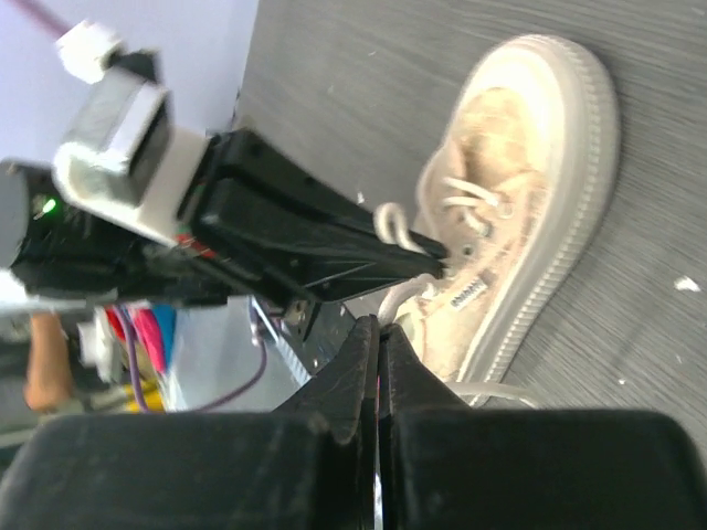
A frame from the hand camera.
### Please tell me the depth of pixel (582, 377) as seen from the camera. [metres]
0.268 meters.

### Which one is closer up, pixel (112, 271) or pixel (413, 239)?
Pixel (413, 239).

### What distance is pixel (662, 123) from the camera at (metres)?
0.230 meters.

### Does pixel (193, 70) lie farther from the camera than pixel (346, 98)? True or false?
True.

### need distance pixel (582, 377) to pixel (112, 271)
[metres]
0.282 meters.

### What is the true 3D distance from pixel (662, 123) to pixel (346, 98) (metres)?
0.292 meters.

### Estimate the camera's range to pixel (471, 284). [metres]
0.266 meters.

